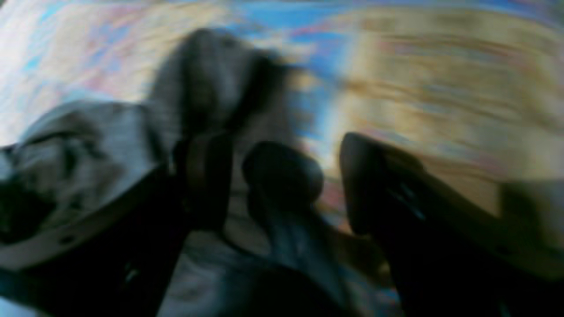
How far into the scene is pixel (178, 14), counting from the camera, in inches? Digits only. 6.3
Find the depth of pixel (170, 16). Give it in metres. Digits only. 0.163
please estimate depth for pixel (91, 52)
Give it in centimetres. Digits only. 19.3
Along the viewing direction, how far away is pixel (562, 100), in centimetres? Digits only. 8.5
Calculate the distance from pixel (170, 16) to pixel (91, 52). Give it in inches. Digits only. 3.3
